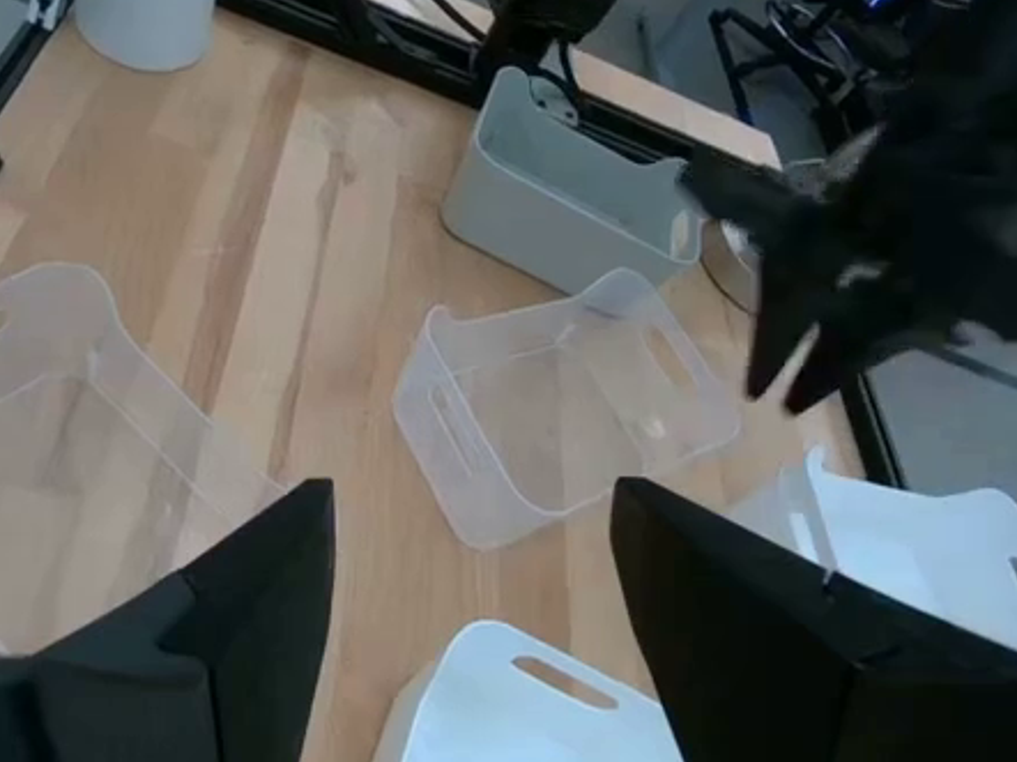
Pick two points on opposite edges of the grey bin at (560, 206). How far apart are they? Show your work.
Actual size ≈ 19.5 cm
Edges: (470, 145), (697, 258)
Size in the image = √((697 − 470)² + (258 − 145)²) = 254 px
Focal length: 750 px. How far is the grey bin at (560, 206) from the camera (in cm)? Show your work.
Distance = focal length × actual size ÷ size in the image = 750 × 19.5 ÷ 254 = 57.6 cm
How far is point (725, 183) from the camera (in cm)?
29.9
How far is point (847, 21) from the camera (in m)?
3.195
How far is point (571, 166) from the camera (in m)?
0.643
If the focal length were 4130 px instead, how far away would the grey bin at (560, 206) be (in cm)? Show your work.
Distance = focal length × actual size ÷ size in the image = 4130 × 19.5 ÷ 254 = 317.1 cm
